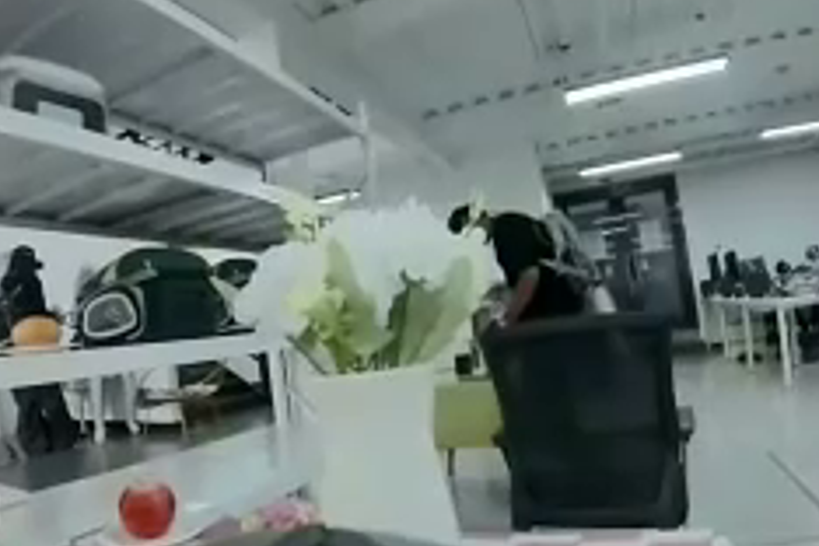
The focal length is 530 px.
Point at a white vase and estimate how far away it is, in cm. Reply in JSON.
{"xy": [376, 477], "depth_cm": 27.3}
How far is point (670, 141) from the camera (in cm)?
476.4
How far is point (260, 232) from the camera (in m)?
2.11
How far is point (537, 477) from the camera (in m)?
1.35
